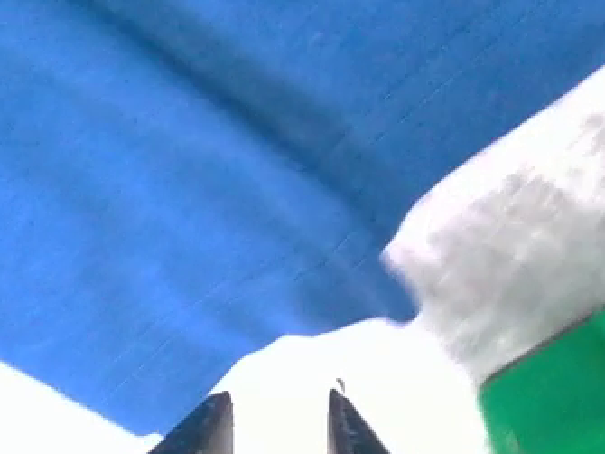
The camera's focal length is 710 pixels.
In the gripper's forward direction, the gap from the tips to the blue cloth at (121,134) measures 5.8 centimetres.
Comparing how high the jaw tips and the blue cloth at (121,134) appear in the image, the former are lower.
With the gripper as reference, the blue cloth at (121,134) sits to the left.
